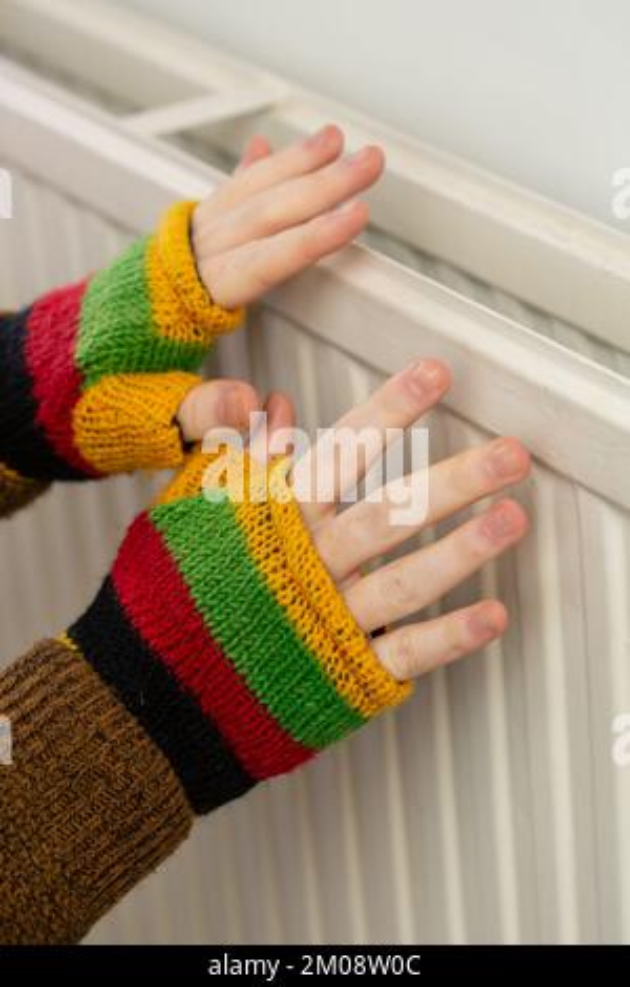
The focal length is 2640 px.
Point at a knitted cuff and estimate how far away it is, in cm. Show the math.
Position in the image: (229, 637)
Endpoints: (162, 502), (292, 767)
Size in pixels = √((292 - 162)² + (767 - 502)²) = 295 px
True size ≈ 8.9 cm
Depth = focal length · true size / size in pixels = 2640 · 8.9 / 295 = 79.6 cm
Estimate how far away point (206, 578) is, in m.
0.790
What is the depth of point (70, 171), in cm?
91.3
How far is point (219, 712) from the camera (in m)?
0.806
